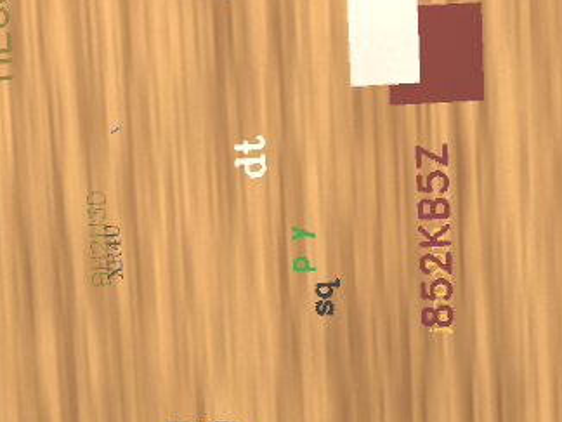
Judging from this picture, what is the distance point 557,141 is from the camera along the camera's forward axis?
193 mm

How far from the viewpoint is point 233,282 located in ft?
0.62

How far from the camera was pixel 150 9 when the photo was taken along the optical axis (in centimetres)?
17.6

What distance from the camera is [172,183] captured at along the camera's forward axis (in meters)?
0.18

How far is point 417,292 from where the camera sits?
0.20m

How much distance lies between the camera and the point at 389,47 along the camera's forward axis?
0.603 feet

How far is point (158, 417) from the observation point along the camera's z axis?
0.638 ft

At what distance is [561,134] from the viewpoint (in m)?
0.19
